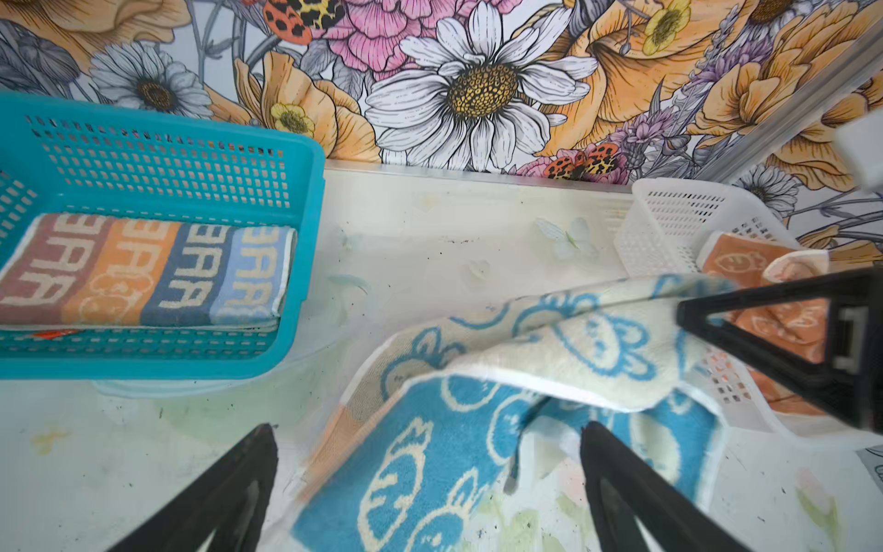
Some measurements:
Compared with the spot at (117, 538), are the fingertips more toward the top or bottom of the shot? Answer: top
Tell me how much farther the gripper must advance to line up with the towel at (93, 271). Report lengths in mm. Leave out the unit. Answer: 231
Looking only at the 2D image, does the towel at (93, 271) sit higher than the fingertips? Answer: yes
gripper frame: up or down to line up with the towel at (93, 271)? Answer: down
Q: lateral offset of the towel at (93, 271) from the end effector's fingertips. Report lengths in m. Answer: left by 0.349
